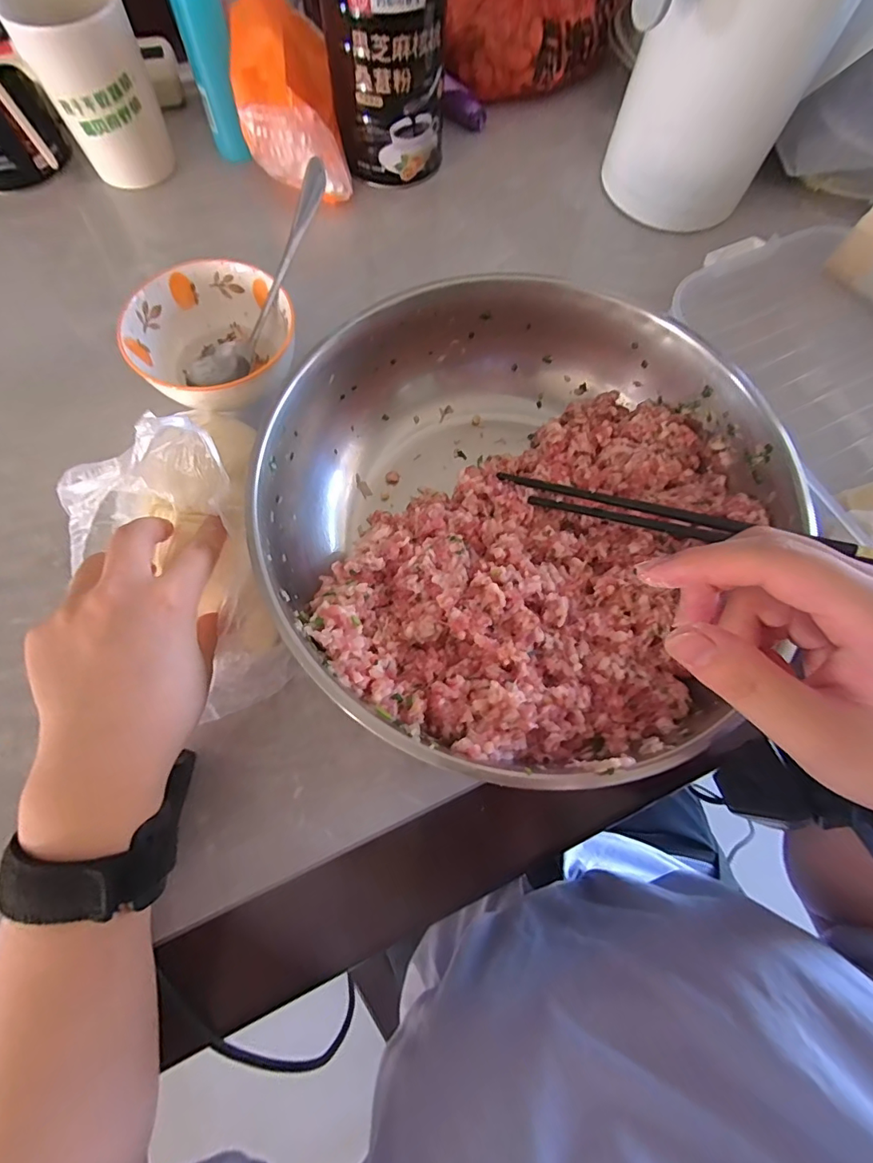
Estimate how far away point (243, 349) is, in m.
0.315
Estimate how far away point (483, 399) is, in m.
0.266
